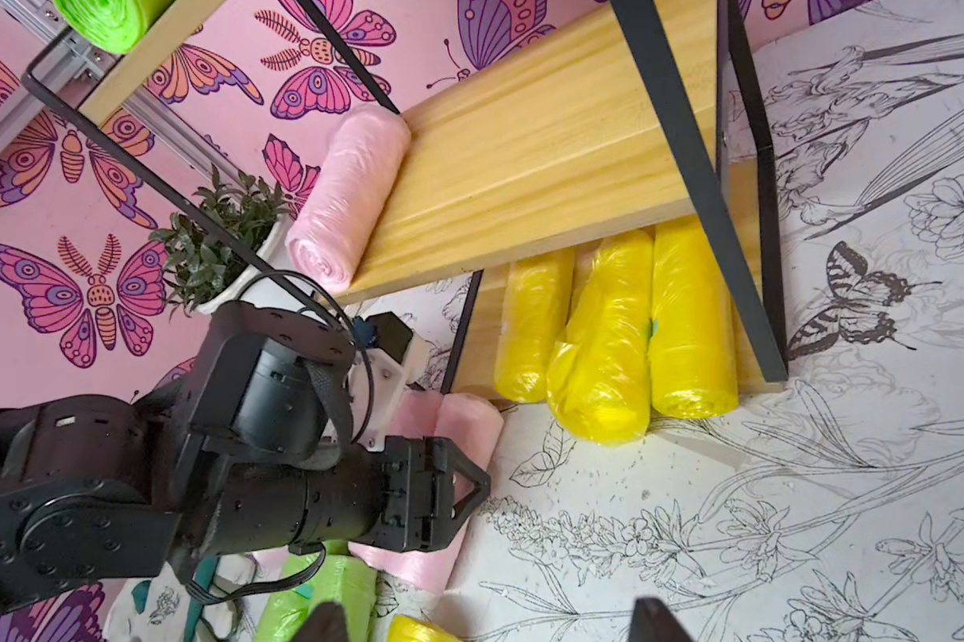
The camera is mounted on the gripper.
To pick up the pink roll @ x=358, y=172, how wide is it across? Answer in a sentence. It measures about 2 inches.
How far away from the viewer does the pink roll @ x=358, y=172 sit? Answer in a sentence. The depth is 15 inches.
How big is the pink roll @ x=358, y=172 along its longest side? Answer in a sentence. It's about 5 inches long.
